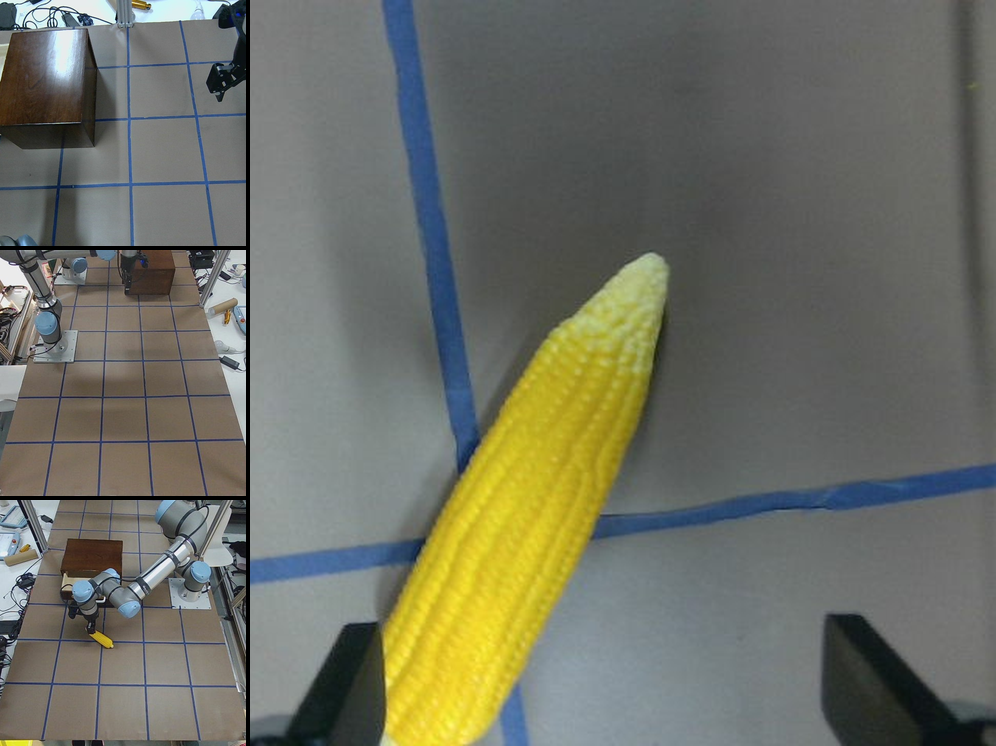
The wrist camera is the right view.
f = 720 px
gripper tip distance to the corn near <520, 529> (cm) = 8.8
